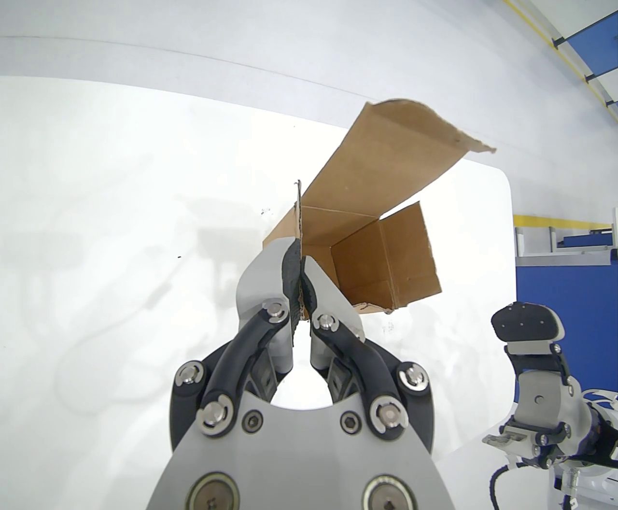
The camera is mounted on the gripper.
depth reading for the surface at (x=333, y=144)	0.34 meters
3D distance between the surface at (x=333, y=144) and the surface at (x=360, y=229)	0.20 meters
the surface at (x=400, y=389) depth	0.07 meters
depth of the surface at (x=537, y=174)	2.04 meters
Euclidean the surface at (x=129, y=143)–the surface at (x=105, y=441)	0.32 meters
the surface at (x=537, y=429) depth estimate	0.18 meters
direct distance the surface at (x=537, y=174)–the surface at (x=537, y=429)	2.94 meters
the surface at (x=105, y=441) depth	0.22 meters
